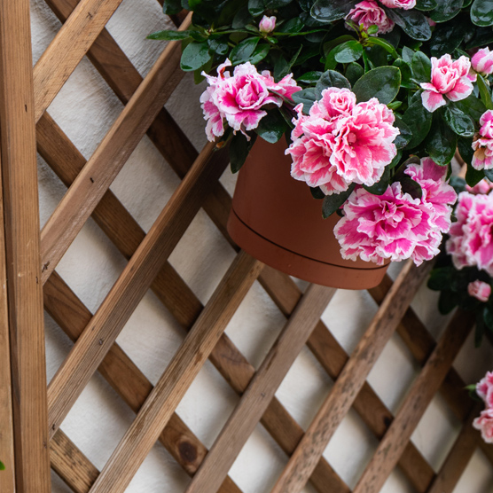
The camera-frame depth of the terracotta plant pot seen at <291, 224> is 1.3 m.
